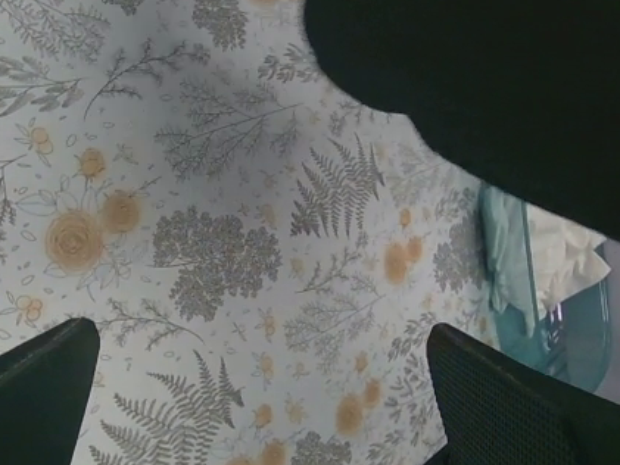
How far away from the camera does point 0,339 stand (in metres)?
0.33

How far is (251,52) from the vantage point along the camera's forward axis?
0.50 metres

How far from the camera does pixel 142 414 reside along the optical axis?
1.311 feet

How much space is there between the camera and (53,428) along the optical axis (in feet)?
0.38

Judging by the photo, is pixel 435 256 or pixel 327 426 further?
pixel 435 256

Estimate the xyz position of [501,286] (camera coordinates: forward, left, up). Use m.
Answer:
(0.782, -0.252, -0.072)

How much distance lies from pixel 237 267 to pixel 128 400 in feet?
0.46

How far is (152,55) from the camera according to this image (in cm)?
42.6

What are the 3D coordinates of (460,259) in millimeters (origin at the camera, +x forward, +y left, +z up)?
(743, -188, -35)

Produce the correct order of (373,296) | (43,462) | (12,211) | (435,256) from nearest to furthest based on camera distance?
(43,462)
(12,211)
(373,296)
(435,256)

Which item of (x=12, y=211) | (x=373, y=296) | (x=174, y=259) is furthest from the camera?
(x=373, y=296)

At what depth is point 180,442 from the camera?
42.1 centimetres

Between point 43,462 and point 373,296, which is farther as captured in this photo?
point 373,296

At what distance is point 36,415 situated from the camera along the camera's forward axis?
10.6 centimetres

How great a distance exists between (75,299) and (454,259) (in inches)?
19.44

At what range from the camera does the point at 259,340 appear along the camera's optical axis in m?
0.49

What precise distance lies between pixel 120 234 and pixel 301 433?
9.87 inches

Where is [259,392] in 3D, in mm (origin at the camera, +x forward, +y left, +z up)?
(483, 43, -136)

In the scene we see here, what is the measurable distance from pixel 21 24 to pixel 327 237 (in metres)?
0.32

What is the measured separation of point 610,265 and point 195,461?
2.397ft

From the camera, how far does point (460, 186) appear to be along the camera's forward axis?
75.3 cm

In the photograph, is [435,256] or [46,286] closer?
[46,286]

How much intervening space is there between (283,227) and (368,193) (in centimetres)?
13.3
